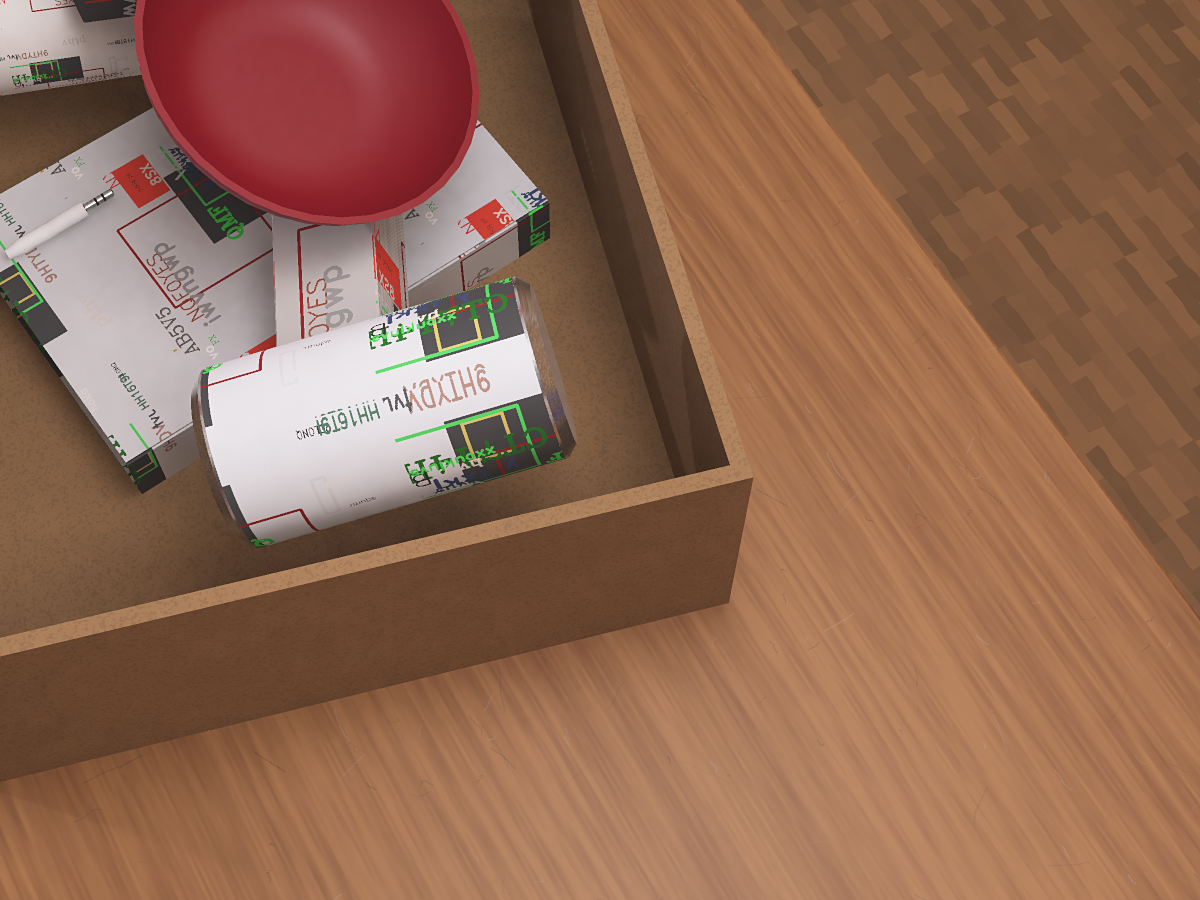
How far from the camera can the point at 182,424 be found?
2.511 feet

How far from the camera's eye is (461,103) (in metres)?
0.757

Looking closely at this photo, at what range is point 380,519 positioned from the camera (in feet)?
2.558

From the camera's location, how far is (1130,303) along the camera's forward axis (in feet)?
5.226

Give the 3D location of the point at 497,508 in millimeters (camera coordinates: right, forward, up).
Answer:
(-42, 782, -24)

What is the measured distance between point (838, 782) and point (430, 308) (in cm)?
24.7

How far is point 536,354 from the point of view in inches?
24.97

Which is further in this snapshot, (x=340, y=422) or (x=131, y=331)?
(x=131, y=331)

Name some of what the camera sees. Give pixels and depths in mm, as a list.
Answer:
- can [382, 413]: 635 mm

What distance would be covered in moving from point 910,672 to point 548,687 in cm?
14.4

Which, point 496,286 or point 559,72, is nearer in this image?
point 496,286

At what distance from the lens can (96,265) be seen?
0.797m

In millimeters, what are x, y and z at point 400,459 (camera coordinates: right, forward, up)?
(-67, 640, -3)

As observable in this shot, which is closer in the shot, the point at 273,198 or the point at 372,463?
the point at 372,463

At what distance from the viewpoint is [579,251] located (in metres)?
0.836

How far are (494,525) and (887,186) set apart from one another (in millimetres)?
1060

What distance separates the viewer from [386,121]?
768 millimetres

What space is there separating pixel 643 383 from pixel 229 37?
0.722ft
